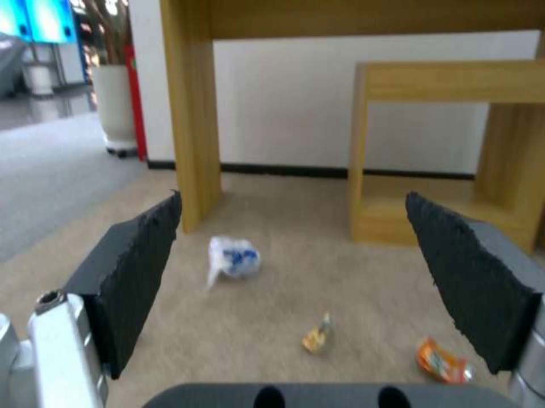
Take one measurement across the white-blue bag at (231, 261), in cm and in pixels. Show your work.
Actual size ≈ 15.9 cm
Edge pixels: (208, 261), (260, 261)
Size in pixels = 260 − 208 = 52 px
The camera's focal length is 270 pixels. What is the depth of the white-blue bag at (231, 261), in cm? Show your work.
Depth = focal length × actual size / size in pixels = 270 × 15.9 / 52 = 82.6 cm
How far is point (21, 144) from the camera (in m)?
2.329
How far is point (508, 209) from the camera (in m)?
0.979
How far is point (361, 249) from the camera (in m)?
0.978
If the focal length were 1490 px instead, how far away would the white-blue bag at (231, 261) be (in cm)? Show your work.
Depth = focal length × actual size / size in pixels = 1490 × 15.9 / 52 = 455.6 cm
